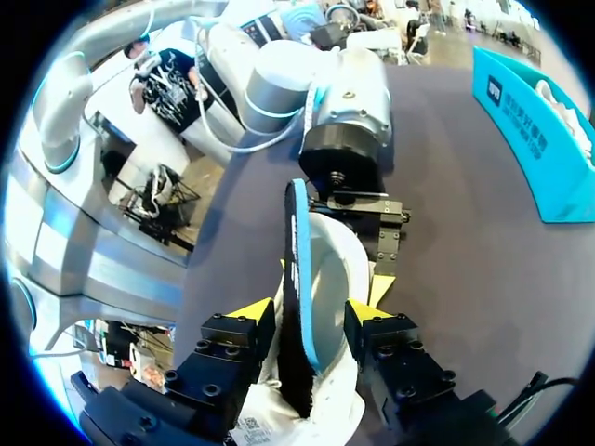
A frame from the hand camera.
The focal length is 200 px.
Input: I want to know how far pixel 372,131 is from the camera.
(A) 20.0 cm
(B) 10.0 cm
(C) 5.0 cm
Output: A
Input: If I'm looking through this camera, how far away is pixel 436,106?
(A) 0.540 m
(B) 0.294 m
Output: B
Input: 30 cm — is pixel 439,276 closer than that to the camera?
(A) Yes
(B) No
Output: A
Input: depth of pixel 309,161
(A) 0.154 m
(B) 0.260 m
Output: A
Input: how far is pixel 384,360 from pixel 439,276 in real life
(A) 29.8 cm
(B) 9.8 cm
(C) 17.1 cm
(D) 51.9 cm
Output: C
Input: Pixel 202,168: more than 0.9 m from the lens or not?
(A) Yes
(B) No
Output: A
